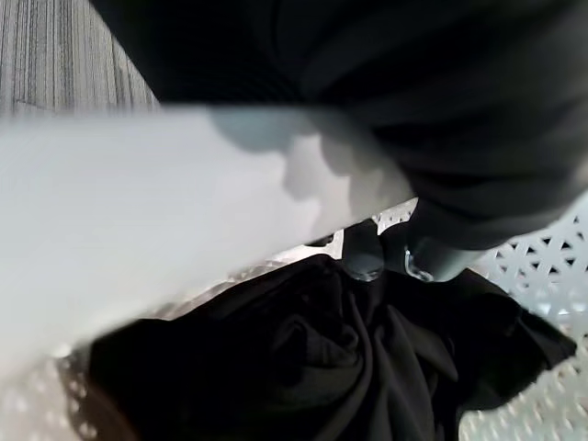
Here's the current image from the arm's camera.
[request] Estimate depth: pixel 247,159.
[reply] Roughly 6.7 cm.
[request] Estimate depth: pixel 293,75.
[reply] Roughly 6.3 cm.
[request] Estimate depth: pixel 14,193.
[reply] Roughly 5.0 cm.
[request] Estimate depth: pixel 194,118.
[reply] Roughly 6.0 cm.
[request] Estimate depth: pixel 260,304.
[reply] Roughly 14.9 cm.
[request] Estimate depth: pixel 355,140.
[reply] Roughly 7.6 cm.
